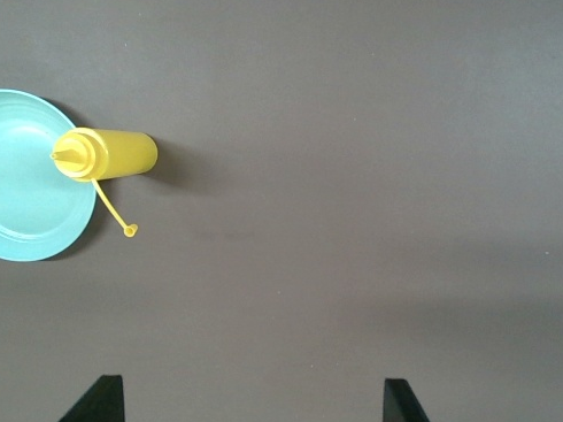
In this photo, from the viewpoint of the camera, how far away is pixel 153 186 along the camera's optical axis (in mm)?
531

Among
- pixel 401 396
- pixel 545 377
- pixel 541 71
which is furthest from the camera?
pixel 545 377

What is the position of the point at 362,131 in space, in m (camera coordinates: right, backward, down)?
(0.092, -0.507, -0.090)

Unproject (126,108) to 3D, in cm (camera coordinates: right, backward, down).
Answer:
(-17.9, -51.9, -11.8)

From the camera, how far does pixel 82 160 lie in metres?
0.380

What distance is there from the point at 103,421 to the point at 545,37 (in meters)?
0.548

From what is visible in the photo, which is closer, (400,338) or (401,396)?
(401,396)

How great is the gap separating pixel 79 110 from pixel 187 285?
242mm

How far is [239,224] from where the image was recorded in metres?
0.531

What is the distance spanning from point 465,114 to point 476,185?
0.268 ft

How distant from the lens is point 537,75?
48.7 centimetres

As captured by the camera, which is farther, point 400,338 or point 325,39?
point 400,338

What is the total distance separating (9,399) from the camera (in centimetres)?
58.9

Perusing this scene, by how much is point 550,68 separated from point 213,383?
1.791ft

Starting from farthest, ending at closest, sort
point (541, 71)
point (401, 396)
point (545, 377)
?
point (545, 377) → point (541, 71) → point (401, 396)

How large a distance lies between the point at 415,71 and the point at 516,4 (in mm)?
126

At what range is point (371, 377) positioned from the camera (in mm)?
552

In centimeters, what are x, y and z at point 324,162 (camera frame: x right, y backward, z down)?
(5.0, -51.5, -5.5)

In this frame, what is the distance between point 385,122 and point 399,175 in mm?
62

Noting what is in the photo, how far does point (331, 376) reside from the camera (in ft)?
1.821

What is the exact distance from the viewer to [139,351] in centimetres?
56.6

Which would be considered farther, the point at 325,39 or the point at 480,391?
the point at 480,391

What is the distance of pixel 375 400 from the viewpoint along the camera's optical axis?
55.7cm
